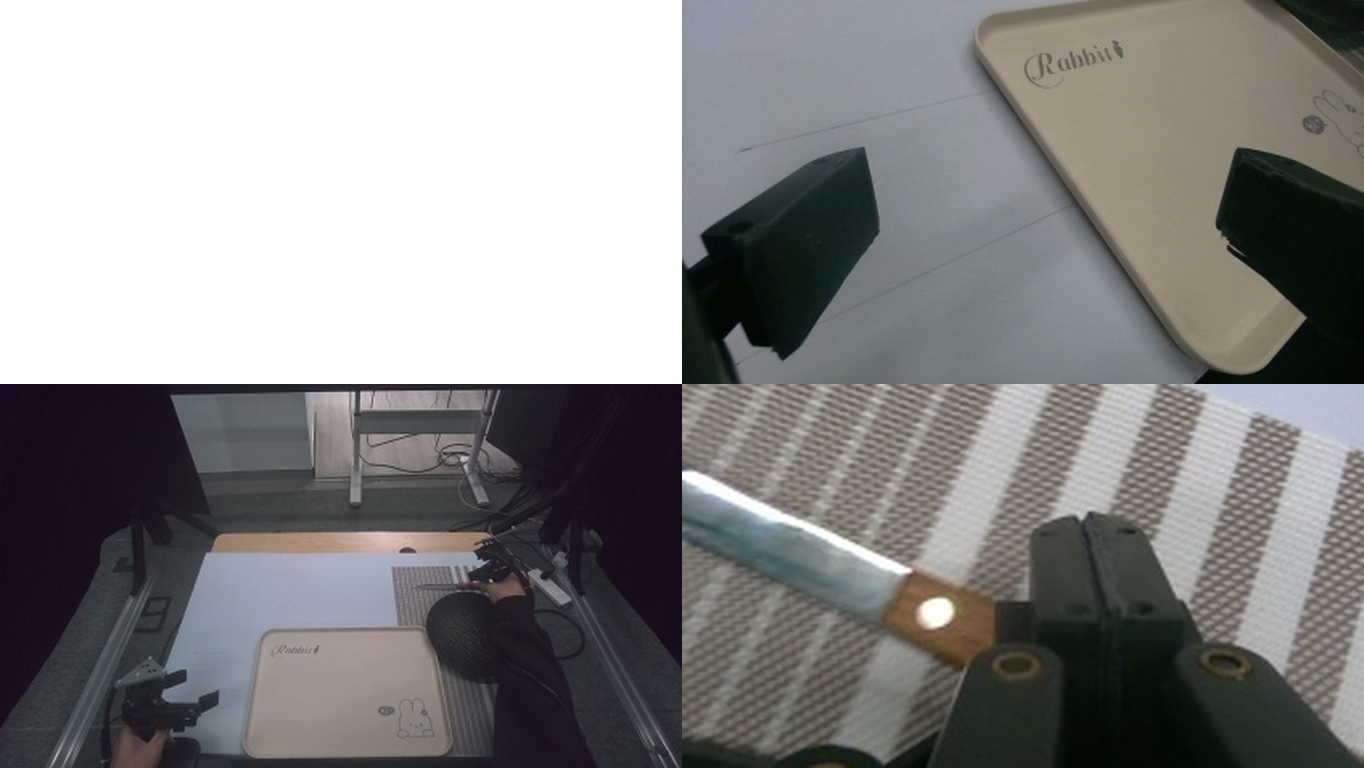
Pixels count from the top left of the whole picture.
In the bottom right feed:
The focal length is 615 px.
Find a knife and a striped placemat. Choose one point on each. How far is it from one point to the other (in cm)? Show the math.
Knife: at (779, 543), depth ≈ 13.1 cm
Striped placemat: at (1300, 518), depth ≈ 13.3 cm
Offset in the image plane ≈ 11.3 cm
Depth offset = 13.3 - 13.1 = 0.2 cm
Straight-line distance = √(offset in the image plane² + depth offset²) = √(11.3² + 0.2²) = 11.3 cm
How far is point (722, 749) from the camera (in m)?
0.099
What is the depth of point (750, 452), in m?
0.137
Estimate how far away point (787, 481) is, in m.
0.136
